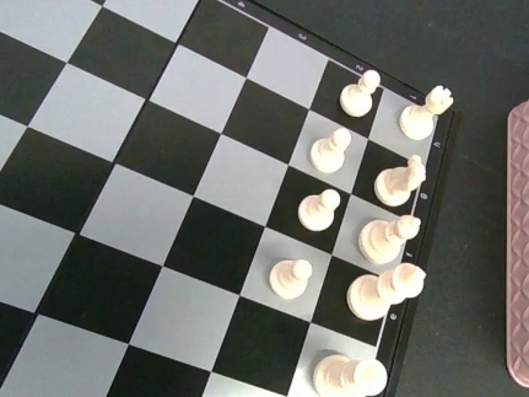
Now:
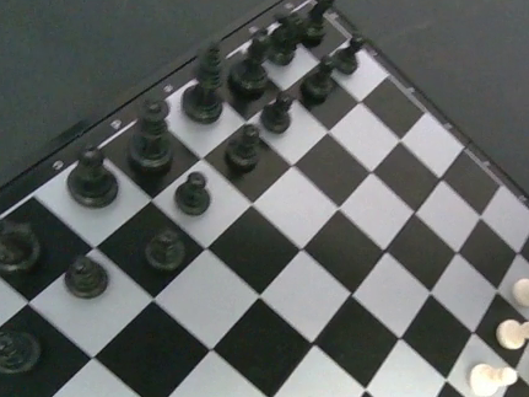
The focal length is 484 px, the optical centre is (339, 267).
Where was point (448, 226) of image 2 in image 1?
[202, 103]
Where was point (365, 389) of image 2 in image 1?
[129, 342]
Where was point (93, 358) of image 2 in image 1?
out of view
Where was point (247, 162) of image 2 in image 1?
out of view
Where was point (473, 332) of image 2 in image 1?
[264, 226]
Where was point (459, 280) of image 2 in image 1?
[232, 167]
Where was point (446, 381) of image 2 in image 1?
[239, 296]
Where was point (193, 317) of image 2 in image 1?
out of view
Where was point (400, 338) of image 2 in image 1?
[164, 265]
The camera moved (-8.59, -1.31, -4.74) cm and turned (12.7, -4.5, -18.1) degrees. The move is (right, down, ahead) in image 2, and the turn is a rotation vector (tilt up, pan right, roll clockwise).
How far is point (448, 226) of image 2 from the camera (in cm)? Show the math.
Match in image 1: (202, 103)
Lens distortion: small
With the camera's turn undone = (202, 103) rotated by (-12.7, 4.5, 18.1) degrees = (285, 190)
Shift in x = 285 − 448 = -163 px
Pixels from centre = 285 − 339 = -54 px
Depth = (focal length × move right − pixels from centre × move ahead) / shift = (484 × (-8.59) − (-54) × (-4.74)) / (-163) = (-4157.56 − 255.96) / (-163) = -4413.52 / (-163) = 27.1 cm
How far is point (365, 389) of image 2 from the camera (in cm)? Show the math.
Match in image 1: (129, 342)
Lens distortion: small
With the camera's turn undone = (129, 342) rotated by (-12.7, 4.5, 18.1) degrees = (134, 385)
Shift in x = 134 − 365 = -231 px
Pixels from centre = 134 − 339 = -205 px
Depth = (focal length × move right − pixels from centre × move ahead) / shift = (484 × (-8.59) − (-205) × (-4.74)) / (-231) = (-4157.56 − 971.7) / (-231) = -5129.26 / (-231) = 22.2 cm
